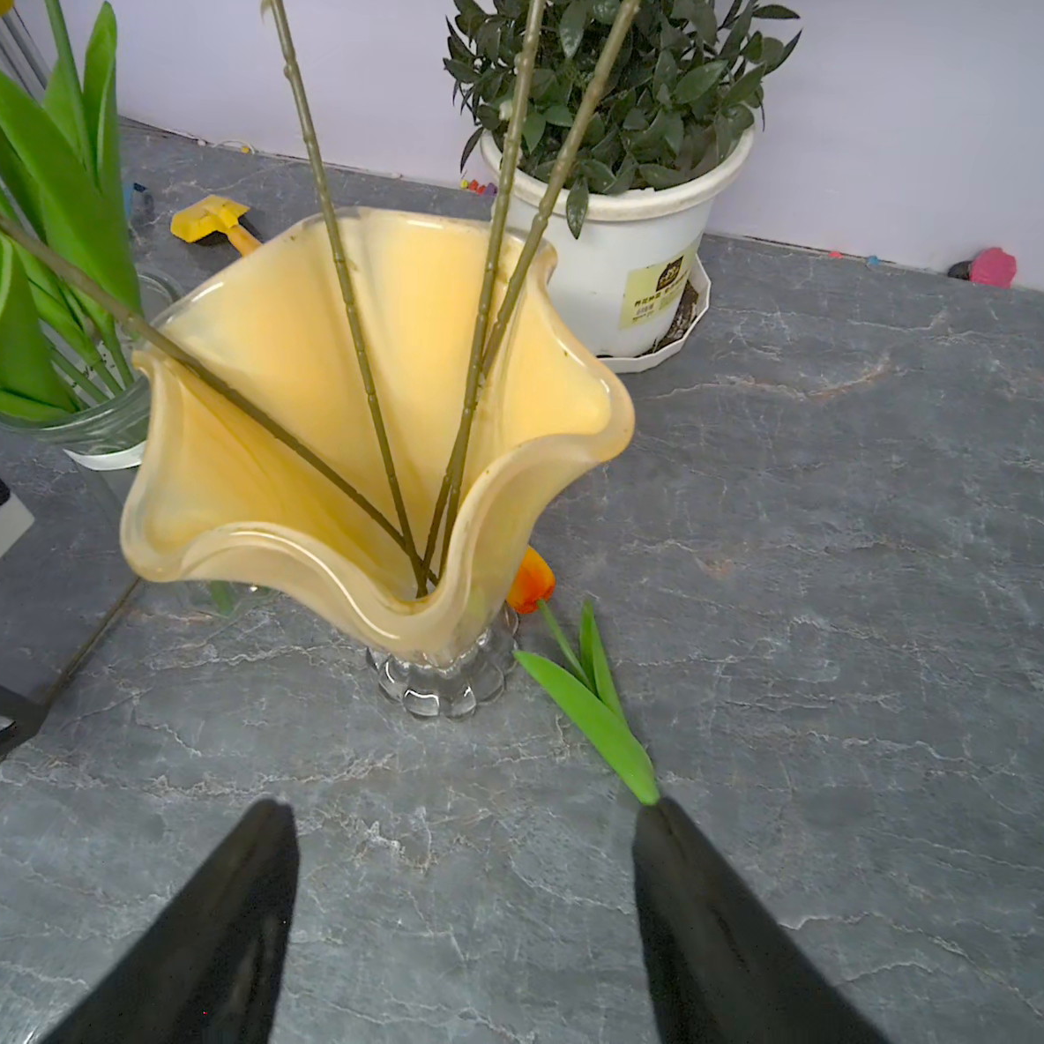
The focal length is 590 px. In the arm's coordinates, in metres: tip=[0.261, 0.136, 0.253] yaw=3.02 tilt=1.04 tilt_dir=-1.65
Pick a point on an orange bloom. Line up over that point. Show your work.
Orange bloom: at (533, 586)
Where the gripper would land: (493, 889)
Gap right in the picture ≈ 0.027 m
Gap up in the picture ≈ 0.141 m
Picture right, in the arm's axes = (cos(yaw), sin(yaw)) = (cos(3.02), sin(3.02)) = (-0.993, 0.121)
Picture up, in the arm's axes = (-sin(yaw), cos(yaw)) = (-0.121, -0.993)
Move = gap right × picture right + gap up × picture up = 0.027 × (-0.993, 0.121) + 0.141 × (-0.121, -0.993) = (-0.044, -0.137) m
New position = tip + move = (0.261, 0.136) + (-0.044, -0.137) = (0.217, -0.001) m
Distance to move = √((-0.044)² + (-0.137)²) = 0.144 m
Lined up already (within 0.02 m)? 0.144 ≥ 0.02, so no
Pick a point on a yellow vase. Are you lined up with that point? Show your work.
Yellow vase: at (245, 498)
Where the gripper would land: (493, 889)
Gap right in the picture ≈ -0.070 m
Gap up in the picture ≈ 0.089 m
Picture right, in the arm's axes = (cos(yaw), sin(yaw)) = (cos(3.02), sin(3.02)) = (-0.993, 0.121)
Picture up, in the arm's axes = (-sin(yaw), cos(yaw)) = (-0.121, -0.993)
Move = gap right × picture right + gap up × picture up = -0.070 × (-0.993, 0.121) + 0.089 × (-0.121, -0.993) = (0.059, -0.097) m
New position = tip + move = (0.261, 0.136) + (0.059, -0.097) = (0.320, 0.039) m
Distance to move = √(0.059² + (-0.097)²) = 0.114 m
Lined up (within 0.02 m)? 0.114 ≥ 0.02, so no
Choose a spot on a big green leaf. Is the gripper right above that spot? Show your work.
Big green leaf: at (16, 351)
Where the gripper would land: (493, 889)
Gap right in the picture ≈ -0.172 m
Gap up in the picture ≈ 0.152 m
Picture right, in the arm's axes = (cos(yaw), sin(yaw)) = (cos(3.02), sin(3.02)) = (-0.993, 0.121)
Picture up, in the arm's axes = (-sin(yaw), cos(yaw)) = (-0.121, -0.993)
Move = gap right × picture right + gap up × picture up = -0.172 × (-0.993, 0.121) + 0.152 × (-0.121, -0.993) = (0.152, -0.172) m
New position = tip + move = (0.261, 0.136) + (0.152, -0.172) = (0.413, -0.036) m
Distance to move = √(0.152² + (-0.172)²) = 0.230 m
Lined up (within 0.02 m)? 0.230 ≥ 0.02, so no
